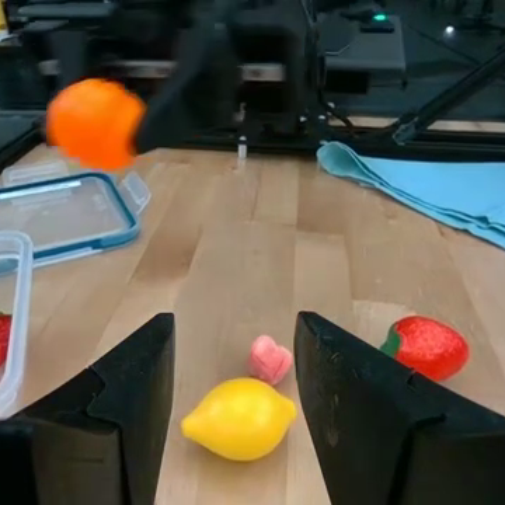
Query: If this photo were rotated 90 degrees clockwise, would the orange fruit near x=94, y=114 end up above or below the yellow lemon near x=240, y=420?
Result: above
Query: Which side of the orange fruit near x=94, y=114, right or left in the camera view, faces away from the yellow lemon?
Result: left
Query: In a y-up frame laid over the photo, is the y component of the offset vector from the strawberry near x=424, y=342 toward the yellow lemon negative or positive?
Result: negative
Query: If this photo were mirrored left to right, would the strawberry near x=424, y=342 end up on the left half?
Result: yes
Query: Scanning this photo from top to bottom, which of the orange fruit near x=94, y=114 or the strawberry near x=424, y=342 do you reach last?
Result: the strawberry
